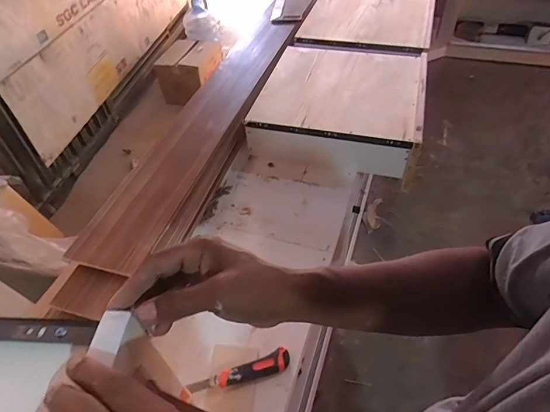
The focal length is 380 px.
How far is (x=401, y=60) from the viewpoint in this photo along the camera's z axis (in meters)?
1.281

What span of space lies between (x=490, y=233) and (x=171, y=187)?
177.4 cm

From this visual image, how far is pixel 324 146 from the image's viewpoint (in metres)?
1.052

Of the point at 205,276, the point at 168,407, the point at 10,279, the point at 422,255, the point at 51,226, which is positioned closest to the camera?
the point at 168,407

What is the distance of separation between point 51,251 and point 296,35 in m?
1.363

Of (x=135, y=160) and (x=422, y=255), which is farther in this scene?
(x=135, y=160)

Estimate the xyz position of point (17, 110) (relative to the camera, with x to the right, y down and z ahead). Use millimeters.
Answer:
(-1330, -495, 1963)

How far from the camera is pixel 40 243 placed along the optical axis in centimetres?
161.5

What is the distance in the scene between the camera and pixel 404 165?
3.397 ft

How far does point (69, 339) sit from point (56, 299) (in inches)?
21.47

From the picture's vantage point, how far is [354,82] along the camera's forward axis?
1.162 m

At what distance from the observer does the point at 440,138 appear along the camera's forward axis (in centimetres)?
248.7

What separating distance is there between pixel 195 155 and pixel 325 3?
3.753 feet

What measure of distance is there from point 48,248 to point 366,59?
59.17 inches

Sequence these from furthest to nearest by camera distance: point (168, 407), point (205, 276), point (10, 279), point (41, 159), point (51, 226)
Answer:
1. point (41, 159)
2. point (51, 226)
3. point (10, 279)
4. point (205, 276)
5. point (168, 407)

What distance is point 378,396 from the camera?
1428 millimetres

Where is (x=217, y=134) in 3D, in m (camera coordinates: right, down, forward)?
(-0.167, -0.207, 1.099)

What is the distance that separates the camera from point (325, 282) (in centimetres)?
33.7

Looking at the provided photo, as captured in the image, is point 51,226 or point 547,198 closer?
point 51,226

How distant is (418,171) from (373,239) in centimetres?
63.3

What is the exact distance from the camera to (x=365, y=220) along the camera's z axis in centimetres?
200.6

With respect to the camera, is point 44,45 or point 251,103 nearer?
point 251,103

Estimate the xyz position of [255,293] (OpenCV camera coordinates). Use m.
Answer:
(-0.015, 0.069, 0.301)
